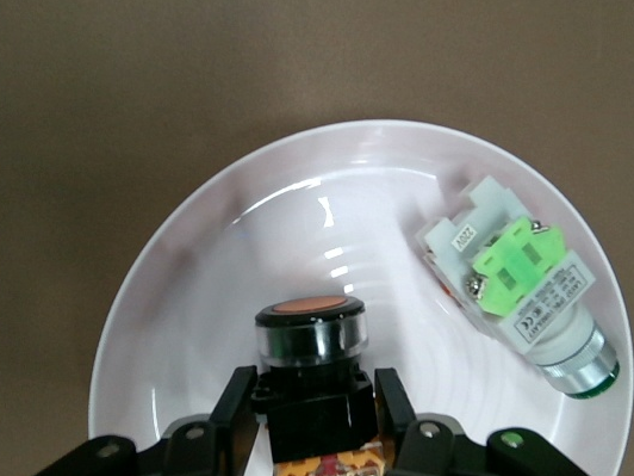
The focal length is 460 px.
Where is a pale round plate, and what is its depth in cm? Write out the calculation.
Location: (316, 215)
Endpoints: (129, 272), (626, 314)
Apparent size = sqrt((626 - 129)^2 + (314 - 272)^2) = 499 px
Real size: about 16.8 cm
Distance = focal length * real size / apparent size = 460 * 16.8 / 499 = 15.5 cm
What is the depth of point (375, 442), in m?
0.14
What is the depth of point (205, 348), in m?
0.15
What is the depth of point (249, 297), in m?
0.16
